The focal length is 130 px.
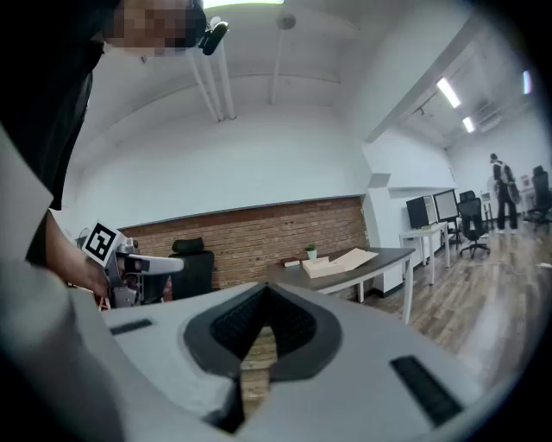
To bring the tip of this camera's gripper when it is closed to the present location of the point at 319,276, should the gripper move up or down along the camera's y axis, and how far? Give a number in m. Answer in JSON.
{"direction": "down", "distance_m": 0.314}

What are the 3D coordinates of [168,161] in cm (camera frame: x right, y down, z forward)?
(-135.6, -78.7, 137.6)

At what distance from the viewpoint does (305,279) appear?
2.633 ft

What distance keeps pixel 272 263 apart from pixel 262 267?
12.3 cm

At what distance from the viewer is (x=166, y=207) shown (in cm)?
129.6

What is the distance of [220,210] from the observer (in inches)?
53.24

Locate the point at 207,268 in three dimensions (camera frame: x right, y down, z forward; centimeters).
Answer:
(-65.1, 49.0, 121.7)

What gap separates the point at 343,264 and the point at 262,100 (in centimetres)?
235.9

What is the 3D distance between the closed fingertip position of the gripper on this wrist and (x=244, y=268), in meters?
1.415

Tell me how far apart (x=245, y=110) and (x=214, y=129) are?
0.573 metres

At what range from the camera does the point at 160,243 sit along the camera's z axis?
1355 millimetres

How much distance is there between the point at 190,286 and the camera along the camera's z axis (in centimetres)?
109.2

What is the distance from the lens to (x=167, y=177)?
4.416 ft

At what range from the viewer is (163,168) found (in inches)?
53.39

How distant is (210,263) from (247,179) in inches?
39.22

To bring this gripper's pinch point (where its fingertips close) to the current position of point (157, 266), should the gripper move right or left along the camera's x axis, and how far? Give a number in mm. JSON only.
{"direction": "left", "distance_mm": 181}

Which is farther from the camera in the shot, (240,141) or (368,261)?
(240,141)

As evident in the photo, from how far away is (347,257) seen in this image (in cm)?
98.4

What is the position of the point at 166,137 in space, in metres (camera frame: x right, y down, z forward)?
(-1.536, -1.221, 1.422)

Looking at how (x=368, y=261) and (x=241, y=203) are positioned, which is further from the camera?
(x=241, y=203)

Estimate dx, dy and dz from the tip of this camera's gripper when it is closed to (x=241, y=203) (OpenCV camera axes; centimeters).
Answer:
(-31.5, -23.6, 126.9)

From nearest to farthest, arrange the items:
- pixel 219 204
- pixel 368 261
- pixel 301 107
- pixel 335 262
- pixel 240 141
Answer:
pixel 368 261, pixel 335 262, pixel 219 204, pixel 240 141, pixel 301 107

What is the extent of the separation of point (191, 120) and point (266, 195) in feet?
5.496

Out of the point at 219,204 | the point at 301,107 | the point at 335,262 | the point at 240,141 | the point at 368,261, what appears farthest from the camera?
the point at 301,107

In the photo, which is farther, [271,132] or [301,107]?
[301,107]

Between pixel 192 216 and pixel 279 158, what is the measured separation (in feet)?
4.032

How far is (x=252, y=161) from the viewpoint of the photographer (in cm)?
145.4
